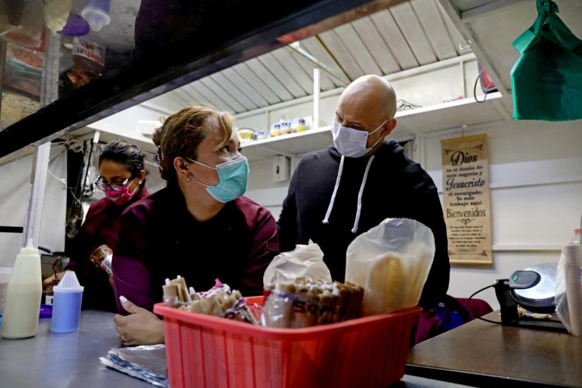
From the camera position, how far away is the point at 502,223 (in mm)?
2485

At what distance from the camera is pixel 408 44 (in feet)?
8.95

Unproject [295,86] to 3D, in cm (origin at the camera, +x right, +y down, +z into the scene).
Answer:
(4, -99, 344)

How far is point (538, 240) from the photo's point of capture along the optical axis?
2.36m

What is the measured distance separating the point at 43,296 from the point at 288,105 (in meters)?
2.72

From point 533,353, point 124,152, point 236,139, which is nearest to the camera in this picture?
point 533,353

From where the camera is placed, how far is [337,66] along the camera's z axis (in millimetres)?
2983

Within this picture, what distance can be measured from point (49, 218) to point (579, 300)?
363cm

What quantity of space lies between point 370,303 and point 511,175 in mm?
2329

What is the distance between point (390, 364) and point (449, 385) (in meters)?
0.17

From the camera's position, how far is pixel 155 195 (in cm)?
117

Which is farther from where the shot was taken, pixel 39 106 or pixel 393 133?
pixel 393 133

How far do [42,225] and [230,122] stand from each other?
9.21 feet

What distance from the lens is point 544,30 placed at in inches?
49.9

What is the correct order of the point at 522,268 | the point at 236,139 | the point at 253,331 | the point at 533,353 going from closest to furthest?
the point at 253,331
the point at 533,353
the point at 236,139
the point at 522,268

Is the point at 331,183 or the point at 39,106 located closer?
the point at 39,106

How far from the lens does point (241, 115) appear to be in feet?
13.0

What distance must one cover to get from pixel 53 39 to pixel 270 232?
79 centimetres

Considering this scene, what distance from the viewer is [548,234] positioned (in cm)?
233

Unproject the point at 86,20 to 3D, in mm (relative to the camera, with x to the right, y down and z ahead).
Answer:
(-305, -258, 550)

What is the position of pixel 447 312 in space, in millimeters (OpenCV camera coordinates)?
(891, 673, 2144)

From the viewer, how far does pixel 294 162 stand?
352cm

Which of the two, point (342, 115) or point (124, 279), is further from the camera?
point (342, 115)
